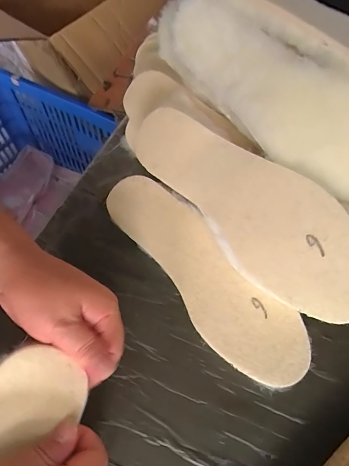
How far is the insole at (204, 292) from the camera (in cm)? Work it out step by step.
Edge pixels: (112, 188), (302, 378)
Actual size ≈ 27.6 cm
Apparent size = √((302 - 112)² + (378 - 188)²) = 269 px
Focal length ≈ 320 px
Depth = focal length × actual size / apparent size = 320 × 27.6 / 269 = 32.8 cm
